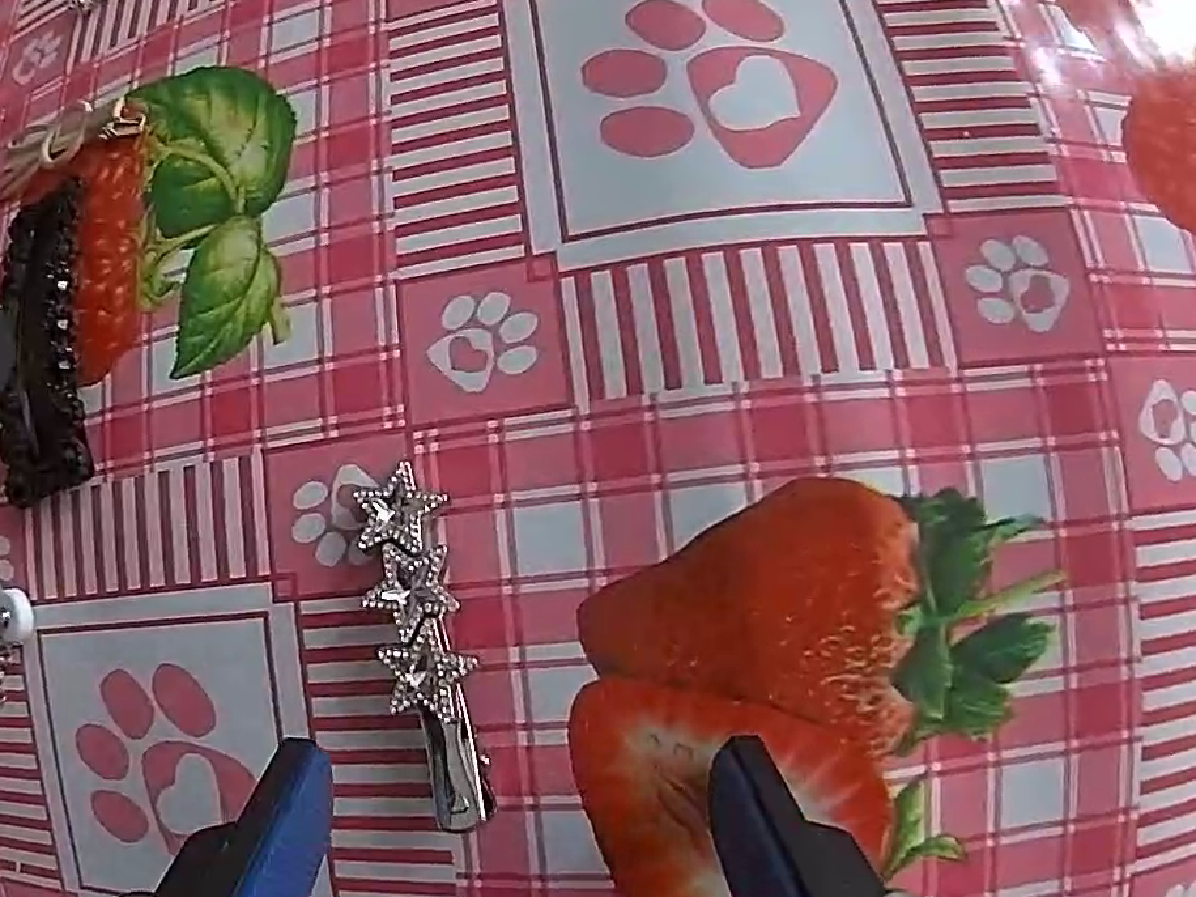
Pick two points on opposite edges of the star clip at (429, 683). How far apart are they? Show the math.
True size ≈ 6.3 cm
Opposite edges: (390, 474), (457, 831)
Apparent size = √((457 - 390)² + (831 - 474)²) = 363 px
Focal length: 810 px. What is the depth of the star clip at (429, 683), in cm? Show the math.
Distance from the camera = focal length · true size / apparent size = 810 · 6.3 / 363 = 14.1 cm
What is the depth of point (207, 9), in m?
0.16
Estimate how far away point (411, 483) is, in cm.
14.0
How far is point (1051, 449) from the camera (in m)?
0.12
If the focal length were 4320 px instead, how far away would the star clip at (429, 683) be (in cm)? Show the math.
Distance from the camera = focal length · true size / apparent size = 4320 · 6.3 / 363 = 75.0 cm
